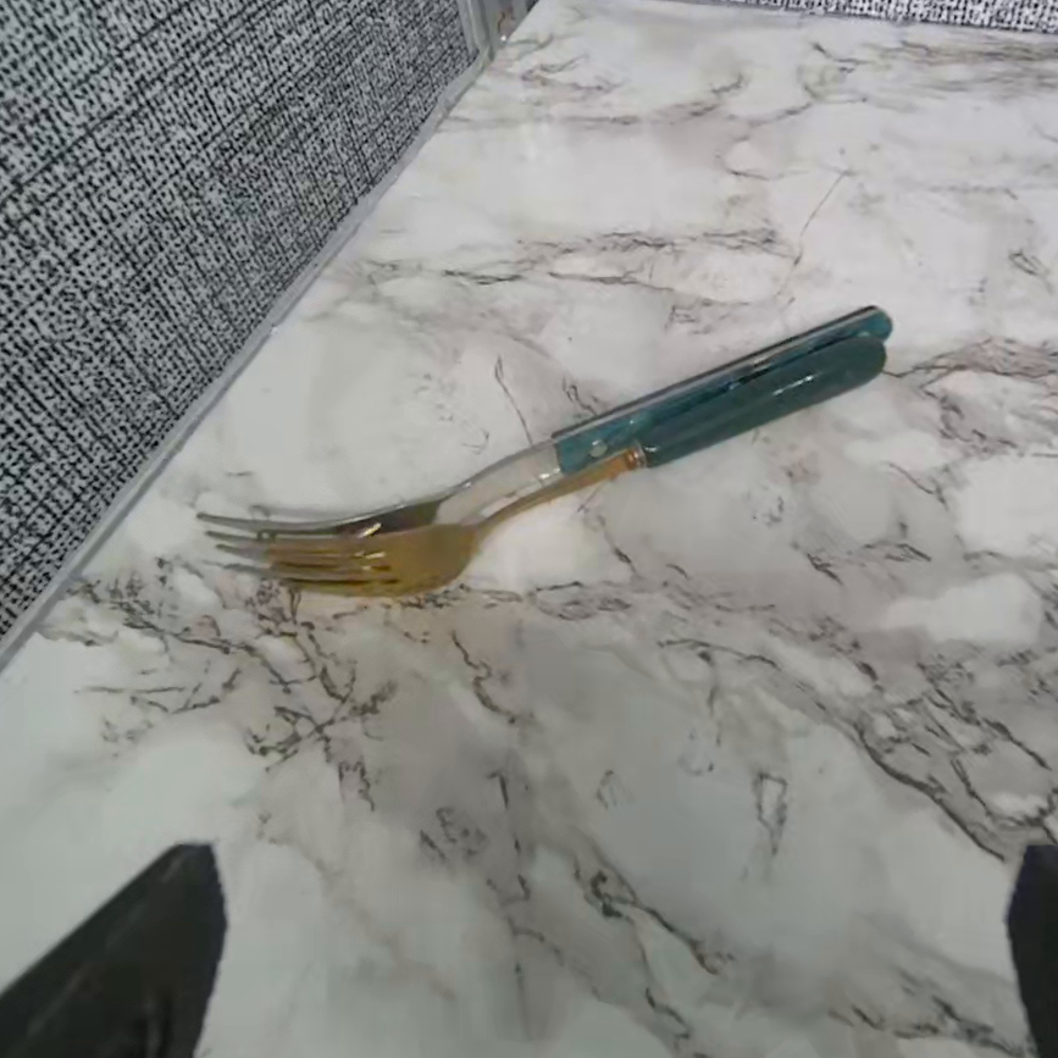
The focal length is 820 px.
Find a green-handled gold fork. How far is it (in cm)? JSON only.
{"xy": [398, 549], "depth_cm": 21.3}
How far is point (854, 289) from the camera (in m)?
0.273
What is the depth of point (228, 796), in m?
0.195
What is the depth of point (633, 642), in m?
0.208
